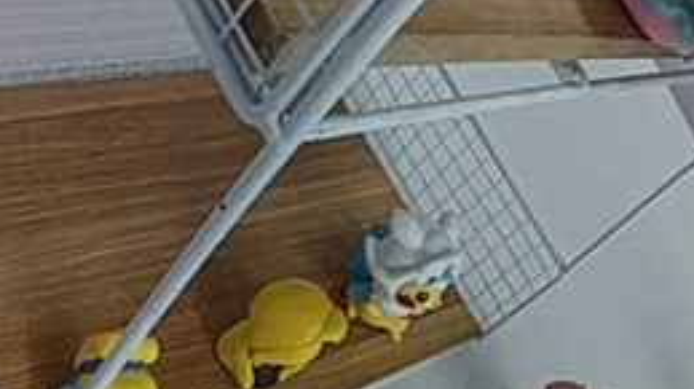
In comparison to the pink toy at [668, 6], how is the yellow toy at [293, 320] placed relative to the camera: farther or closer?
Farther
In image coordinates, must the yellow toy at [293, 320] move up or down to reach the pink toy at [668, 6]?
Up
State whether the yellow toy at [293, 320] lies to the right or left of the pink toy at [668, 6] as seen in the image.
Left
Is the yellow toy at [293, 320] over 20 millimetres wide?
Yep
